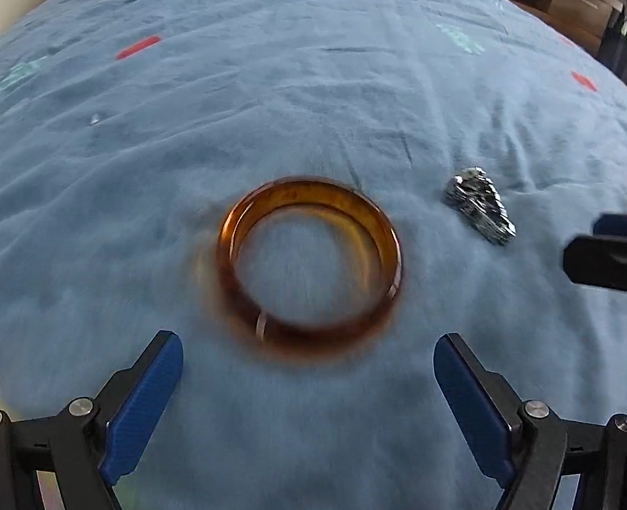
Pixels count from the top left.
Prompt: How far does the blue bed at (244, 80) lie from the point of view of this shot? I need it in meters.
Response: 0.214 meters

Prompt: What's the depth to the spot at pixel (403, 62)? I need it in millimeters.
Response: 250 millimeters

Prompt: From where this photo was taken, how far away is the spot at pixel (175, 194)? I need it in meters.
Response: 0.153 meters

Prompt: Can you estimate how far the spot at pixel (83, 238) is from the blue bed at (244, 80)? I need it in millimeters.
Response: 149 millimeters

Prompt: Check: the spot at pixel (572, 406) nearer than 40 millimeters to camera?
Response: No

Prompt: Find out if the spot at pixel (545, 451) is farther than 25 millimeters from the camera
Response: Yes

